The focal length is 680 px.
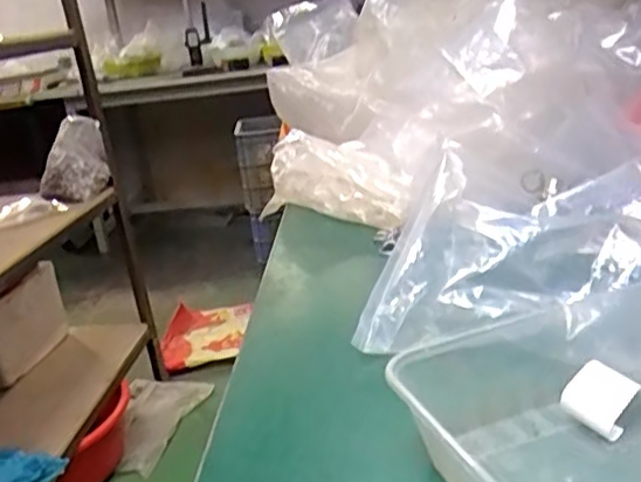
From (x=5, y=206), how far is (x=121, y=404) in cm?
54.2

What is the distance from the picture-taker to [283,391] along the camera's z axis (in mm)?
445

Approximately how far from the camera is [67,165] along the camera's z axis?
1.666 m

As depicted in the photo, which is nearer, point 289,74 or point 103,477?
point 289,74

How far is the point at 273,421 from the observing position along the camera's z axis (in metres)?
0.408

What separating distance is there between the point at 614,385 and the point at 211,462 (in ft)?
0.727

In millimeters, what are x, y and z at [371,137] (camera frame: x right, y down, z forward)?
(68, -139, 919)

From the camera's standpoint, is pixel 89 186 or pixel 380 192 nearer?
pixel 380 192

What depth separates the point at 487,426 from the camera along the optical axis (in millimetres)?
375

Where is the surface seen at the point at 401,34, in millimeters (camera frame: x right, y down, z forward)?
(119, -303, 1005)

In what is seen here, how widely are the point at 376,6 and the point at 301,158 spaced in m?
0.340

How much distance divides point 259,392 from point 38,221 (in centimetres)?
130.9

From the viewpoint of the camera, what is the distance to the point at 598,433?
1.153 ft

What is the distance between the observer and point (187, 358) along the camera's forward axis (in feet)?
6.703

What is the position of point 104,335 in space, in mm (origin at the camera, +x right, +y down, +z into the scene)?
(-596, 260, 1890)

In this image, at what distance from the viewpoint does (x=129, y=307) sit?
280.4 centimetres

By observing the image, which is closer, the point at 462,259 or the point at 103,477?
the point at 462,259

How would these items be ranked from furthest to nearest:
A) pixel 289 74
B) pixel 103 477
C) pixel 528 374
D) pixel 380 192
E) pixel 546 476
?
pixel 103 477 > pixel 289 74 > pixel 380 192 > pixel 528 374 > pixel 546 476

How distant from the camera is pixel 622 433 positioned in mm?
348

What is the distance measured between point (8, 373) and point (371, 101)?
1.109 metres

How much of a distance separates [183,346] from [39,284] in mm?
590

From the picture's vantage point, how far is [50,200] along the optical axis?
161.6 centimetres

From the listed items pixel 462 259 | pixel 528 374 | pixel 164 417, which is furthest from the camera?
pixel 164 417
